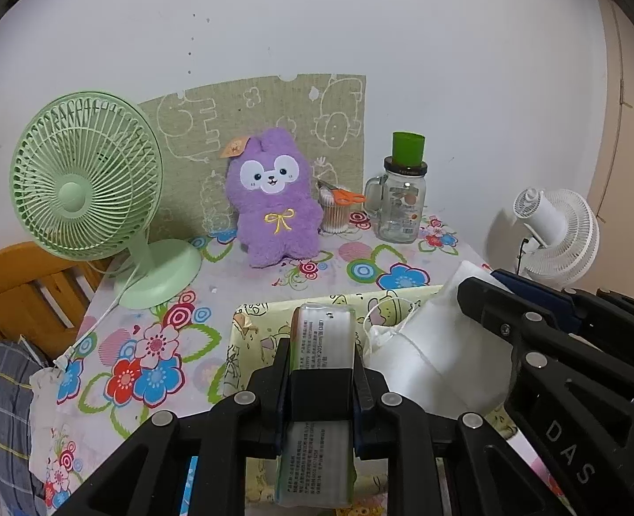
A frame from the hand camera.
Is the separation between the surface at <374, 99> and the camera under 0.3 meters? no
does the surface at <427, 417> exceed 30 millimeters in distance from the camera yes
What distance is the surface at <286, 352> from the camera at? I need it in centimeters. 10.0
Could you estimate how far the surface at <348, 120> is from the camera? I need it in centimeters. 44.9
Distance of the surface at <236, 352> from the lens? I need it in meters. 0.186
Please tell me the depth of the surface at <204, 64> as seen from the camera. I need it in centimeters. 33.0
